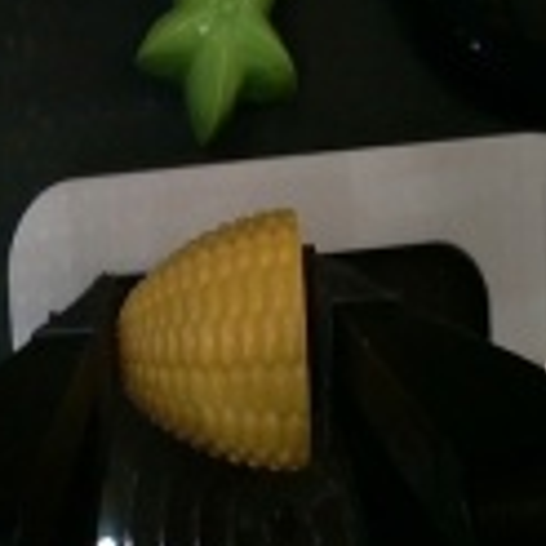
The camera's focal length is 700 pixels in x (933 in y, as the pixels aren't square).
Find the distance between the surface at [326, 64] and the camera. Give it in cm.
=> 21.9 cm.
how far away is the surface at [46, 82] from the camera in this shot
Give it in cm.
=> 20.9 cm.
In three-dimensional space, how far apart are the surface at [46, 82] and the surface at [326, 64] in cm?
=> 8.8 cm.
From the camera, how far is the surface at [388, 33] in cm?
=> 22.1 cm.
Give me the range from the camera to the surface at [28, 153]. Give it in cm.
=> 21.0 cm.
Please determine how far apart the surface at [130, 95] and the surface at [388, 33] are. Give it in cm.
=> 8.2 cm.
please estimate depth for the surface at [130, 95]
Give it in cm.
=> 21.2 cm.
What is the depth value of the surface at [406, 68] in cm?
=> 22.2 cm.
